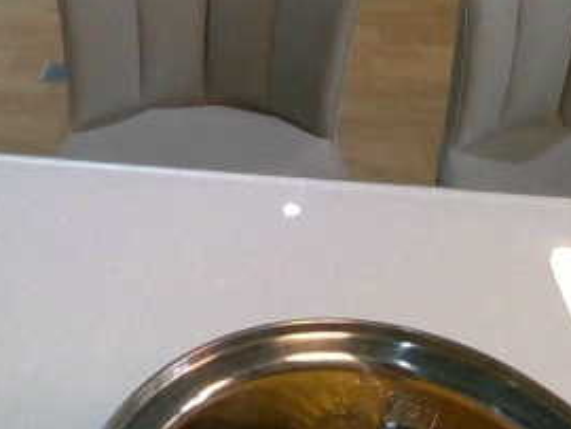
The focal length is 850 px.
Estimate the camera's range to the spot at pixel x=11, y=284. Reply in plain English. The camera is separated from the spot at pixel x=11, y=284 by 64 cm.
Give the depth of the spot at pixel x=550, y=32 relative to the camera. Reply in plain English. Along the camera's viewing axis, the spot at pixel x=550, y=32 is 138 cm out.
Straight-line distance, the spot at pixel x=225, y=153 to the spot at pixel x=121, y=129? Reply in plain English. The distance from the spot at pixel x=225, y=153 to the spot at pixel x=121, y=129 is 18 cm.
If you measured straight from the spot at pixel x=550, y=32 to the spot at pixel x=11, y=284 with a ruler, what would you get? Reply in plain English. The distance from the spot at pixel x=550, y=32 to the spot at pixel x=11, y=284 is 103 cm.
